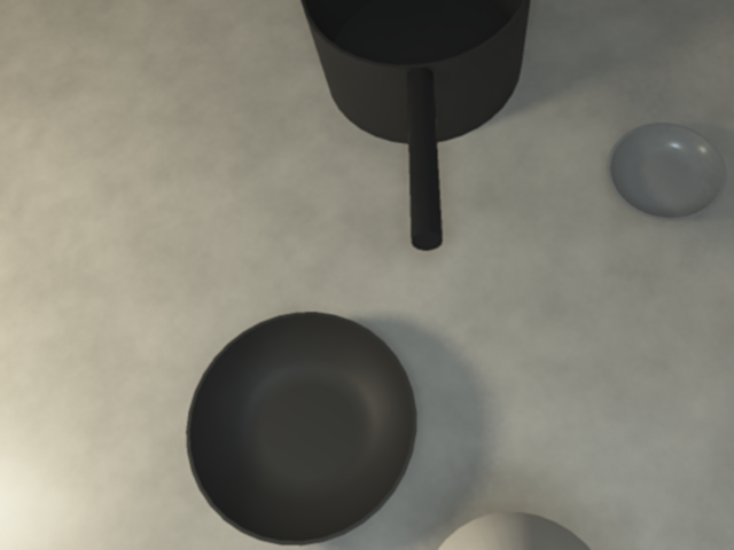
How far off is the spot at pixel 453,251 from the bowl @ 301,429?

201 millimeters

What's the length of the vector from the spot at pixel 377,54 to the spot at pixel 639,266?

328 millimeters

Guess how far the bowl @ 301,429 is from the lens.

609 millimeters

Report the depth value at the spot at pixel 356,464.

591 millimeters

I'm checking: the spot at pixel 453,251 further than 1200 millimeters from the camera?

no

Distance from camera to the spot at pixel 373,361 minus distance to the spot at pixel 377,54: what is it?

-145 millimeters

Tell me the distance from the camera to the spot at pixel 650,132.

664 millimeters

